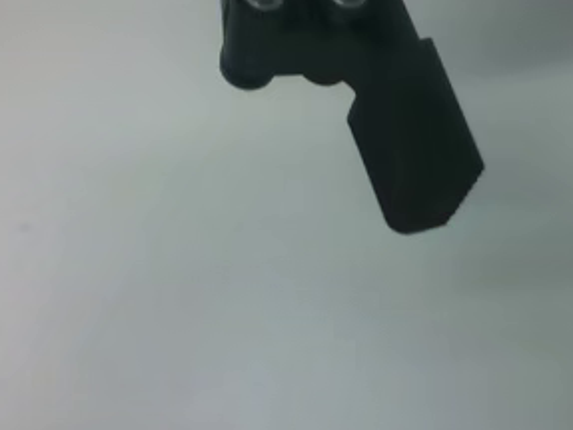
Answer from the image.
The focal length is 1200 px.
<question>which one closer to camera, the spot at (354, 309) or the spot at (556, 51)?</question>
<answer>the spot at (354, 309)</answer>
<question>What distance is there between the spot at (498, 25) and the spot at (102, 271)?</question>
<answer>11.8cm</answer>
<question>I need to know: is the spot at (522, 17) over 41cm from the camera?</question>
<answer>no</answer>
